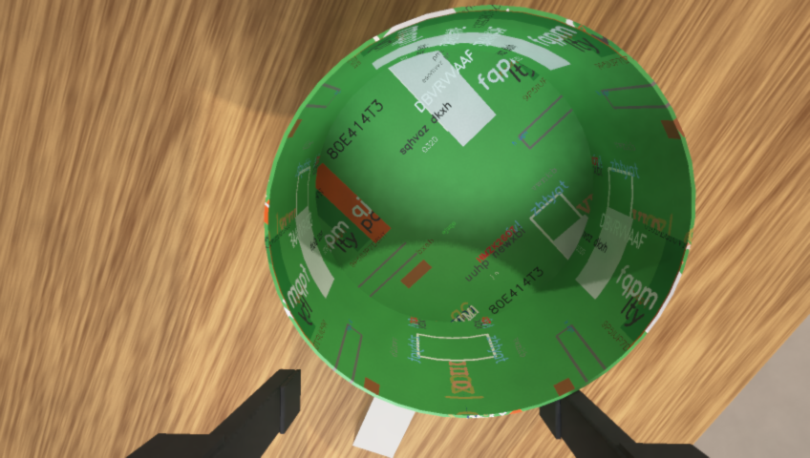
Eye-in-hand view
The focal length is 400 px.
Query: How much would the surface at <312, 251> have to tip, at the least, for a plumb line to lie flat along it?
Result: 1 degree
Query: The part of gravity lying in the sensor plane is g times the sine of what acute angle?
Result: 17 degrees
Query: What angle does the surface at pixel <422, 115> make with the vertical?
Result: 90 degrees
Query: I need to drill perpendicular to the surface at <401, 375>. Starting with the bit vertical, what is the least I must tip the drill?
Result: 90 degrees
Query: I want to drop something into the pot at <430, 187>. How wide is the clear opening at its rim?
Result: 12cm
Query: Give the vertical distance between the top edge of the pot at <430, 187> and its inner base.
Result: 6cm
